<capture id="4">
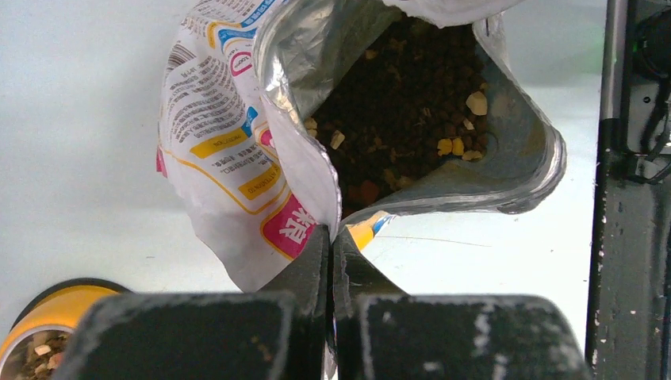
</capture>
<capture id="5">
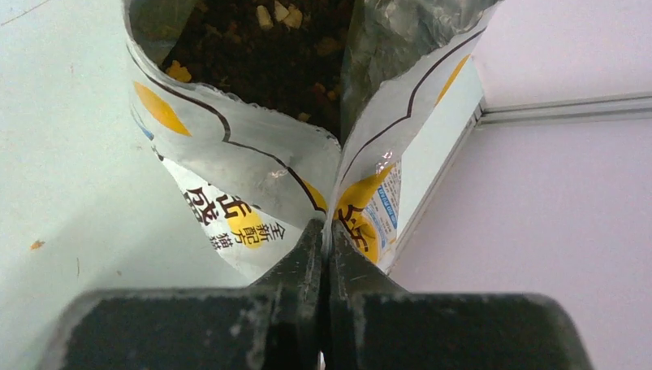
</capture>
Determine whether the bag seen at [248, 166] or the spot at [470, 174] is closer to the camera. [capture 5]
The bag seen at [248, 166]
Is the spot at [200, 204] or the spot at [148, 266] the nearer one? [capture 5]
The spot at [200, 204]
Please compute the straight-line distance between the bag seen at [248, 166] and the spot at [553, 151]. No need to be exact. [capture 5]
610 millimetres
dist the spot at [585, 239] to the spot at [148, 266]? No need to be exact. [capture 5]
514 millimetres
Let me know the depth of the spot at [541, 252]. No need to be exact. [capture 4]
335 millimetres
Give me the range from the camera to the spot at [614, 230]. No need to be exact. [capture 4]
324 millimetres
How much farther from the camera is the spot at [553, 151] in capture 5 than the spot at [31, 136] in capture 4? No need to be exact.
169 millimetres
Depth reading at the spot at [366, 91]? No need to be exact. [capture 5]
169 millimetres
